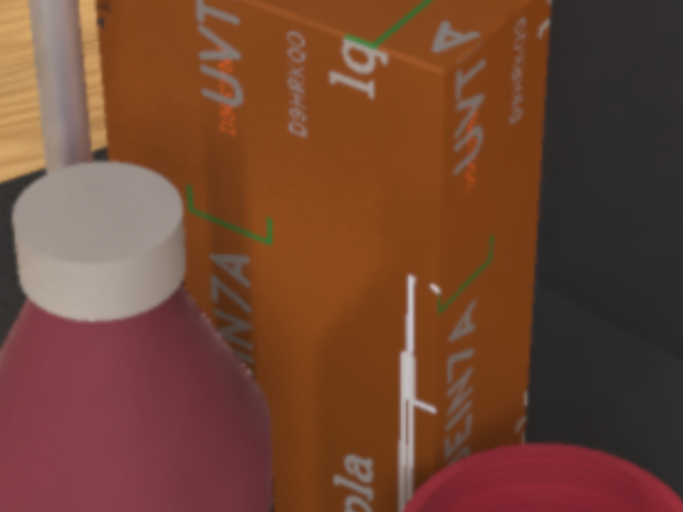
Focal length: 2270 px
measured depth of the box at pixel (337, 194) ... 0.473 metres
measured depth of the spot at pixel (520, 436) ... 0.542 metres
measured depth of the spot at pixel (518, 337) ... 0.519 metres
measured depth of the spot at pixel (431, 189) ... 0.457 metres
